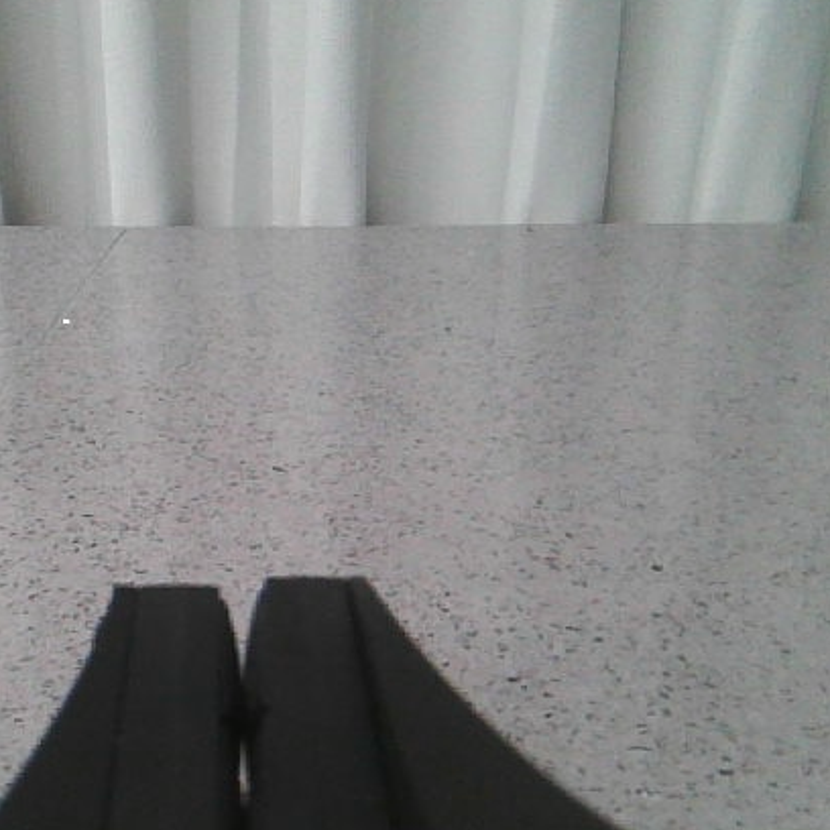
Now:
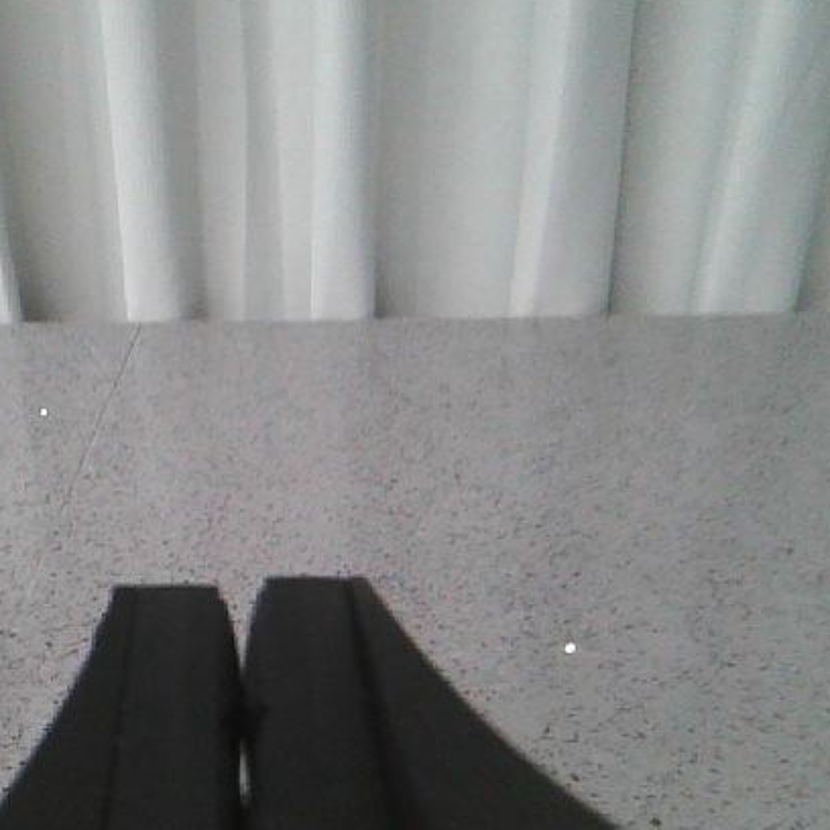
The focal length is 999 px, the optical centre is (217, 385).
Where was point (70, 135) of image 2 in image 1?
[59, 36]
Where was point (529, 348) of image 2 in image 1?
[523, 247]
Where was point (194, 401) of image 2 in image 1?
[177, 279]
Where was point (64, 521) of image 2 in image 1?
[35, 357]
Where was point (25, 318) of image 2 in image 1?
[7, 222]
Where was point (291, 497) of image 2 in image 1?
[275, 342]
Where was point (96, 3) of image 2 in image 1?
out of view
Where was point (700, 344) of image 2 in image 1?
[697, 245]
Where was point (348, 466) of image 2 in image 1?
[335, 322]
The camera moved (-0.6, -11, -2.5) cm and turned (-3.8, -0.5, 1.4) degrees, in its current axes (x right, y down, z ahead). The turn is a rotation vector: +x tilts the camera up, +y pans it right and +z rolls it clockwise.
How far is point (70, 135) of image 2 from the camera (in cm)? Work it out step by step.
In image 1: (59, 36)
Lens distortion: small
Corrected for the turn = (59, 36) rotated by (3.8, 0.5, -1.4) degrees = (54, -36)
Parallax in y = -36 - 135 = -171 px
Pixels from centre = -36 - 385 = -421 px
Depth = (focal length * move down - pixels from centre * move ahead) / parallax = (999 * (-11) - (-421) * (-2.5)) / (-171) = (-10989 - 1052.5) / (-171) = -12041.5 / (-171) = 70.4 cm
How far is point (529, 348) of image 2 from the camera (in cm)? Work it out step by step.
In image 1: (523, 247)
Lens distortion: small
Corrected for the turn = (523, 247) rotated by (3.8, 0.5, -1.4) degrees = (532, 171)
Parallax in y = 171 - 348 = -177 px
Pixels from centre = 171 - 385 = -214 px
Depth = (focal length * move down - pixels from centre * move ahead) / parallax = (999 * (-11) - (-214) * (-2.5)) / (-177) = (-10989 - 535) / (-177) = -11524 / (-177) = 65.1 cm
